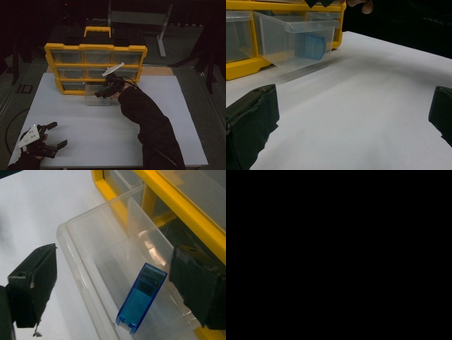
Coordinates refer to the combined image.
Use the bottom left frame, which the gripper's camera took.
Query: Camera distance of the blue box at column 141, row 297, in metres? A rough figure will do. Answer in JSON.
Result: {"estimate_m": 0.14}
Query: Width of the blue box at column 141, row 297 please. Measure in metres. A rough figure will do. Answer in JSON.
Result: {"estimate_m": 0.02}
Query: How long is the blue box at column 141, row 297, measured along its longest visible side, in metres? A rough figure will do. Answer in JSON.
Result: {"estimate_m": 0.06}
